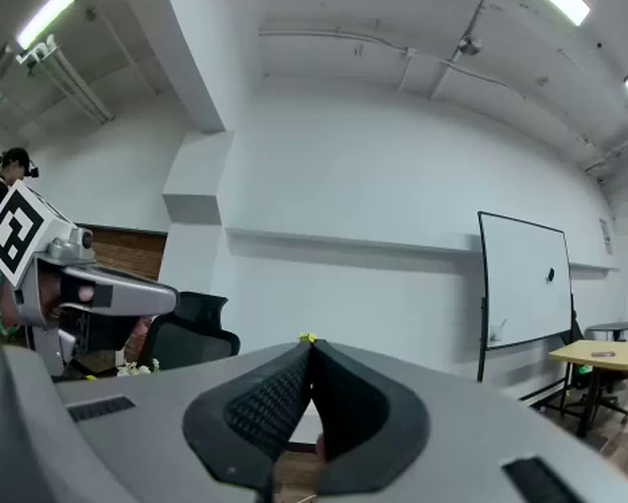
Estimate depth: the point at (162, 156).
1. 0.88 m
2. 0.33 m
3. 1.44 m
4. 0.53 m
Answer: 3. 1.44 m
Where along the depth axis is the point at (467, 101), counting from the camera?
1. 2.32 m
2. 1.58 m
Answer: 2. 1.58 m
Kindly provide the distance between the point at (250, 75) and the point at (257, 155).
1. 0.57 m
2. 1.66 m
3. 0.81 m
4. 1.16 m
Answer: 3. 0.81 m
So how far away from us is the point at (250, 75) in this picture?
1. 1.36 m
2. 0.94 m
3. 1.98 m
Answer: 1. 1.36 m
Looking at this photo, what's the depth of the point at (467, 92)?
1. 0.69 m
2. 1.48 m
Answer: 2. 1.48 m
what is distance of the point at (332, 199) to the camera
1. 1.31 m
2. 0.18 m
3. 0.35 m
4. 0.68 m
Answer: 1. 1.31 m
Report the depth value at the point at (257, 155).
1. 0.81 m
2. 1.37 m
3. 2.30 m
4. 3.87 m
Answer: 2. 1.37 m
